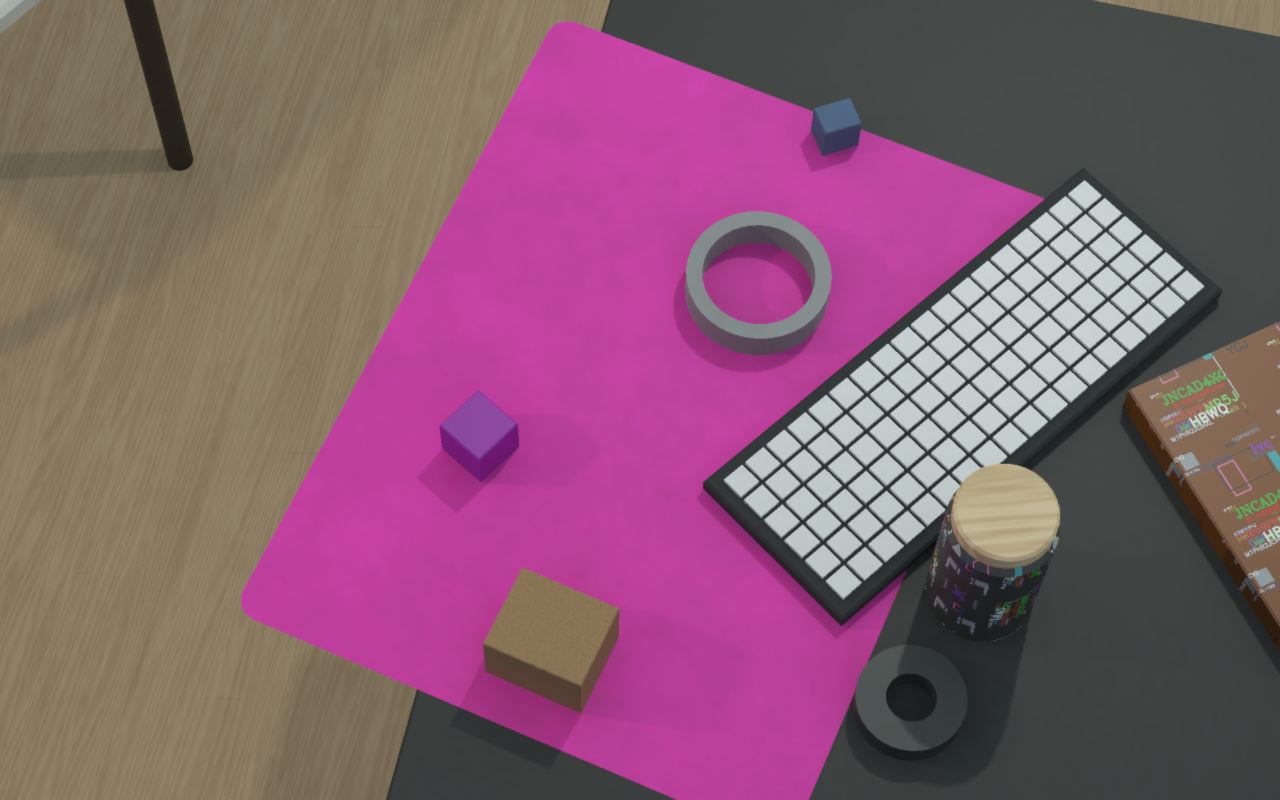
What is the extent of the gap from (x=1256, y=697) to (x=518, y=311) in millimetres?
545

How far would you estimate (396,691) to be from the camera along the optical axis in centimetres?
264.0

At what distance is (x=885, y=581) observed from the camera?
5.633ft

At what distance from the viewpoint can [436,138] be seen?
2.924 m

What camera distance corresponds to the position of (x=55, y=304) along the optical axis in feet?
9.271

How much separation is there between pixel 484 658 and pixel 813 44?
526 mm

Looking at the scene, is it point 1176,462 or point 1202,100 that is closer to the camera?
point 1176,462

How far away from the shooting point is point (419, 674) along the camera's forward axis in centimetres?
169.8

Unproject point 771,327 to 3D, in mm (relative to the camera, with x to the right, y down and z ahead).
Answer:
(87, -48, 1785)

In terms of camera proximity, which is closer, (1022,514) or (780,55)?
(1022,514)

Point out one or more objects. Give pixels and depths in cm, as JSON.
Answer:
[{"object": "jar", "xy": [993, 552], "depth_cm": 159.8}, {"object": "cube", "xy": [479, 436], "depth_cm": 173.2}]

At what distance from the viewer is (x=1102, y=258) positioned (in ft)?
5.976

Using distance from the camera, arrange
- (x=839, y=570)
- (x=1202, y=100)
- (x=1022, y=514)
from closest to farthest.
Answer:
(x=1022, y=514) → (x=839, y=570) → (x=1202, y=100)

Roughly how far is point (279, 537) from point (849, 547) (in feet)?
1.206

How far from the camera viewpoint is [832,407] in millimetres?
1767

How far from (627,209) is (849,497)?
267mm

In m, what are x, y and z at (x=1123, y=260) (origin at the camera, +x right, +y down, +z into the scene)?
(0.327, -0.094, 1.820)

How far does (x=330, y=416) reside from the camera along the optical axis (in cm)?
277.3
